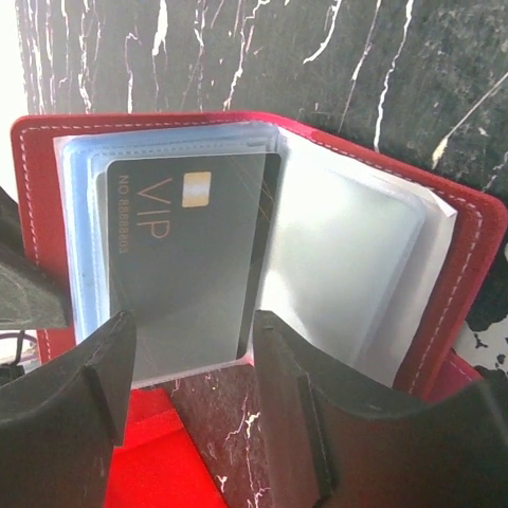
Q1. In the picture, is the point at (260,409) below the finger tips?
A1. Yes.

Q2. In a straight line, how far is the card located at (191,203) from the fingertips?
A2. 3.7cm.

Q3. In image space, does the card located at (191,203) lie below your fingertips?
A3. No.

